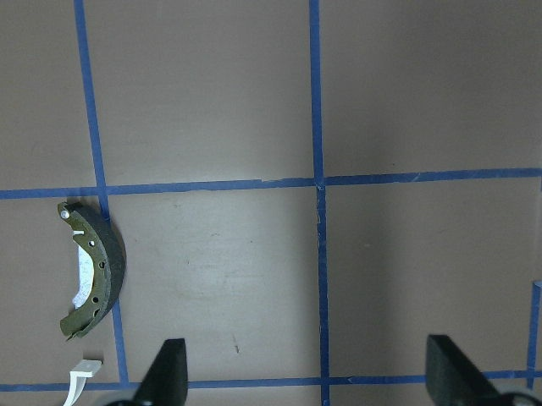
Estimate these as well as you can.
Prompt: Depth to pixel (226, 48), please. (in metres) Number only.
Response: 0.403

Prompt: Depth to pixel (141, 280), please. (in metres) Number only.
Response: 0.448

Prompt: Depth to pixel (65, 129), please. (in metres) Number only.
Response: 0.421

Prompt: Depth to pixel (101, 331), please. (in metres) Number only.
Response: 0.460

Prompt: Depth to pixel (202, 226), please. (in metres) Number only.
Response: 0.435

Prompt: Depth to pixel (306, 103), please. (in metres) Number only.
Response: 0.410

